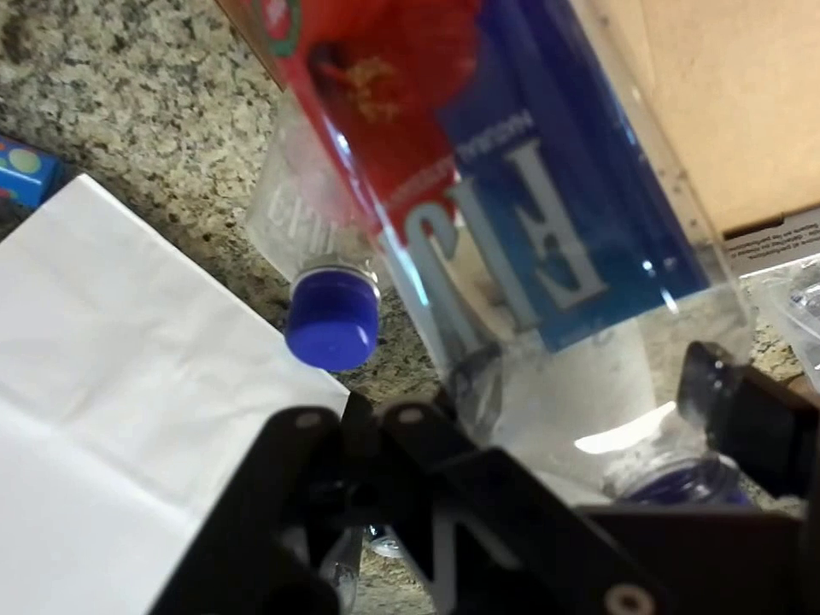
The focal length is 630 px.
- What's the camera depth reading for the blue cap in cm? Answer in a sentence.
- Seen from the camera, the blue cap lies at a depth of 20.8 centimeters.
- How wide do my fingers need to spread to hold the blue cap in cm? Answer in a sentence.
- To grasp the blue cap, the gripper must open about 3.0 centimeters.
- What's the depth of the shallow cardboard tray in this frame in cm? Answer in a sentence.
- In this image, the depth of the shallow cardboard tray is roughly 37.9 centimeters.
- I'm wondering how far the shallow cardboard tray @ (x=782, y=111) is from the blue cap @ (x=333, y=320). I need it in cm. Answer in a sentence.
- Measured point to point, the blue cap and the shallow cardboard tray are 31.4 centimeters apart.
